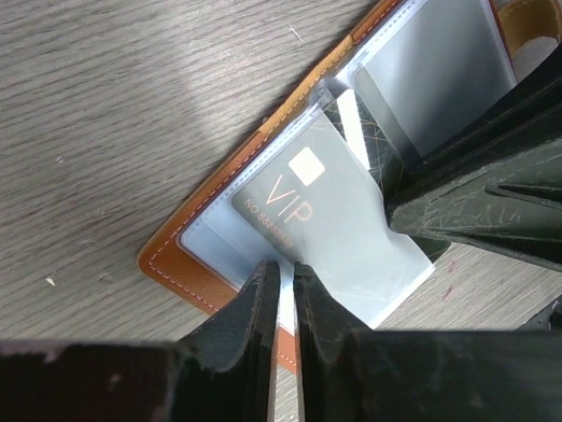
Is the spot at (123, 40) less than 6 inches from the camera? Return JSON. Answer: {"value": true}
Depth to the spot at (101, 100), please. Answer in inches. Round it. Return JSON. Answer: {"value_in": 4}
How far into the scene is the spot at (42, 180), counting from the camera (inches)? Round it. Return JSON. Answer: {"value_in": 4}
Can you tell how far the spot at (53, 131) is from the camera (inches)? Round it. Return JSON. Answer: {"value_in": 4}
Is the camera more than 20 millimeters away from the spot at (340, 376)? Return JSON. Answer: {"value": true}
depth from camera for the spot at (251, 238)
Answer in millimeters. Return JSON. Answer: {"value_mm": 144}
